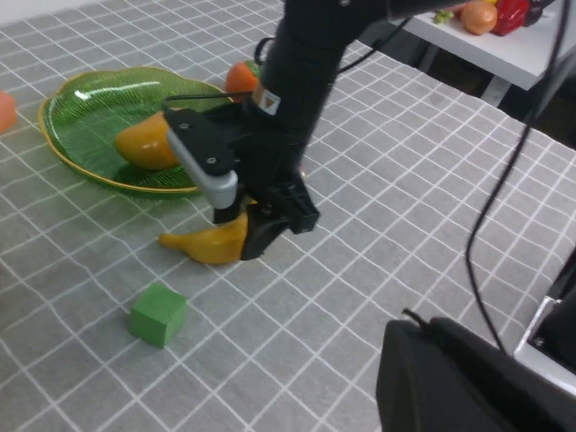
distance from camera to the small green cube, in cm? Round it. About 46 cm.
How wide is the small green cube from the gripper's point of view, in cm? Round it. Close to 5 cm.
